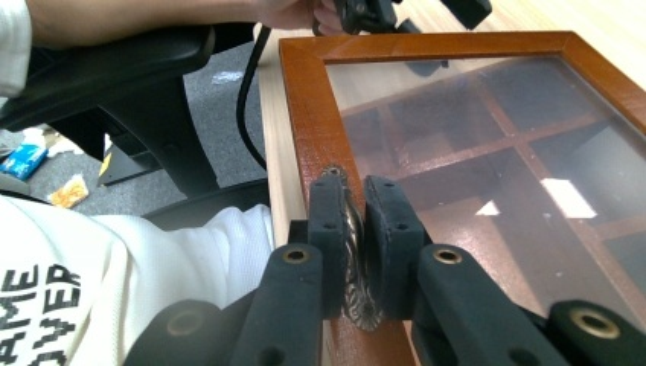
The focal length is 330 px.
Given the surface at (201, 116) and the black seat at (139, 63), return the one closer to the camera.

the black seat at (139, 63)

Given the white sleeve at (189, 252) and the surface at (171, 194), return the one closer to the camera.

the white sleeve at (189, 252)

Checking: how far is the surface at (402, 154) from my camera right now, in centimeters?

about 17.9 centimeters

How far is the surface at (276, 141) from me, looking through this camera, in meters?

about 0.321 meters

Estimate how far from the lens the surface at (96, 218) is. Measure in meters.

about 0.345 meters

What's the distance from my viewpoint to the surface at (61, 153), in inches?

about 66.8 inches

